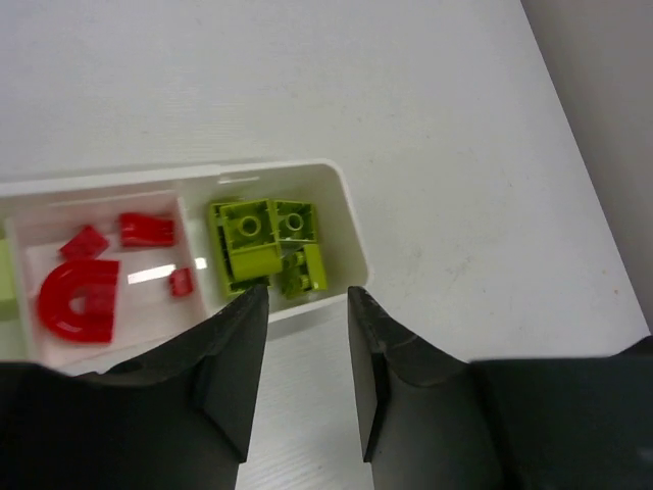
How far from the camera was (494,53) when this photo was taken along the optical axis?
533 mm

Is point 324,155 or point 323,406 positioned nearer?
point 323,406

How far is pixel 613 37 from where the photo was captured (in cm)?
54.0

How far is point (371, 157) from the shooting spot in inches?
15.02

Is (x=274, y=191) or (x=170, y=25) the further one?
(x=170, y=25)

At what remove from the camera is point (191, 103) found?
31.0 cm

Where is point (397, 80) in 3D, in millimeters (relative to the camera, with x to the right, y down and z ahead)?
(74, -184, 428)

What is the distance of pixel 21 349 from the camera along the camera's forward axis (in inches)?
8.68

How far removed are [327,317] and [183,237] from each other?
12.7cm

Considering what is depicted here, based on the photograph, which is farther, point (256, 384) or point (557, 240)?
point (557, 240)

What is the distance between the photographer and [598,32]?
554 millimetres

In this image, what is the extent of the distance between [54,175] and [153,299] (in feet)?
0.33

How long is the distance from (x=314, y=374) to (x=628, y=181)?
1.750 feet

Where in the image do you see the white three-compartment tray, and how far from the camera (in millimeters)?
[342, 199], 282 millimeters

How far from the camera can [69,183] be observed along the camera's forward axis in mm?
202

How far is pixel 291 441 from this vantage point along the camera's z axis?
0.28m

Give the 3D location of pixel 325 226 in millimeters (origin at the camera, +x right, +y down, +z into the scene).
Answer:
(-2, -19, 303)

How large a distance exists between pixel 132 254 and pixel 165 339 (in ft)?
0.20
